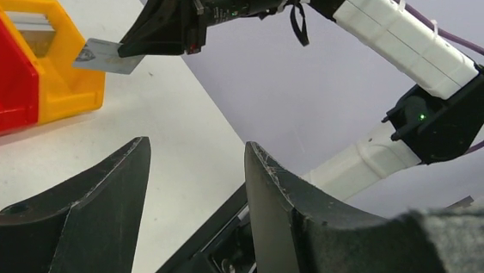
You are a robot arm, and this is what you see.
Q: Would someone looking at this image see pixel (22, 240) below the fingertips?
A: Yes.
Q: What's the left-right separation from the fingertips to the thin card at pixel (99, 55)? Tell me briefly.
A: Just about 12.7 cm left.
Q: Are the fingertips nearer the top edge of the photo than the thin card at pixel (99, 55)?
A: No.
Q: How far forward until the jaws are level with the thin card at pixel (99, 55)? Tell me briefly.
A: That'd be 22.1 cm.
